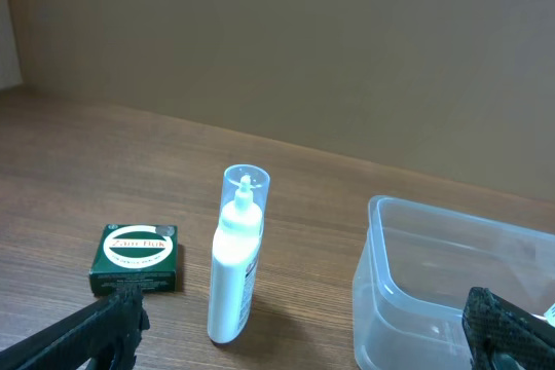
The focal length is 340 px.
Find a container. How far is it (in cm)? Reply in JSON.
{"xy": [439, 251], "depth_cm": 32.9}
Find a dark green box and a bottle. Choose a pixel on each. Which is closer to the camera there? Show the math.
Dark green box: at (135, 261), depth ≈ 27.6 cm
Bottle: at (237, 235), depth ≈ 21.1 cm
Depths: 21.1 < 27.6
Closer to the camera: bottle
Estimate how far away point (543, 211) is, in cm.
59.2
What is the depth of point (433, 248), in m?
0.33
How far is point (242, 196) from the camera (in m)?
0.20
